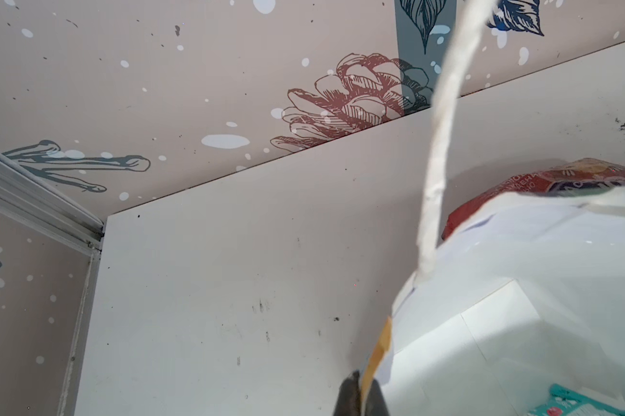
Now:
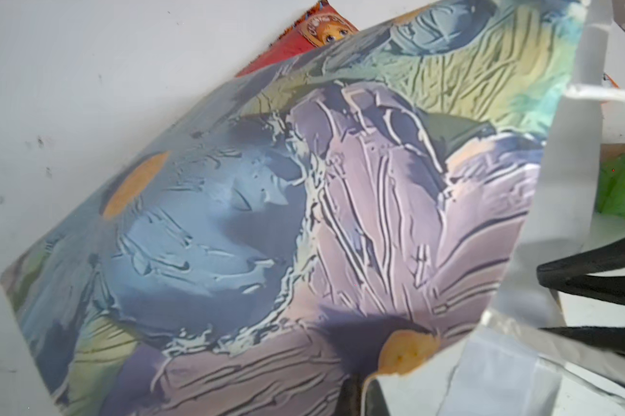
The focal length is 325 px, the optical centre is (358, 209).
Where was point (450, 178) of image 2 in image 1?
moved
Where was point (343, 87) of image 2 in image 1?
out of view
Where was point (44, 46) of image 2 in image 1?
[260, 214]
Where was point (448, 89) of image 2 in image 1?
out of view
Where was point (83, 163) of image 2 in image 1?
[290, 328]
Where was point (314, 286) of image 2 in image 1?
out of view
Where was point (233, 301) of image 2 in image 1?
out of view
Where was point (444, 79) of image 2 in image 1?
out of view
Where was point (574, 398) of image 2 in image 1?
out of view
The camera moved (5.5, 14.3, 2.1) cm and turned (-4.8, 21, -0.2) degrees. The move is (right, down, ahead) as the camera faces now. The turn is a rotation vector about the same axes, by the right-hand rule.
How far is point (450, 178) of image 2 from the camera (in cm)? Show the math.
Match in image 1: it moved, so can't triangulate
Depth by eye ~ 9.6 cm
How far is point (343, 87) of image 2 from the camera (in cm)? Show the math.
Match in image 1: out of view, so can't triangulate
Depth by eye ~ 12.1 cm
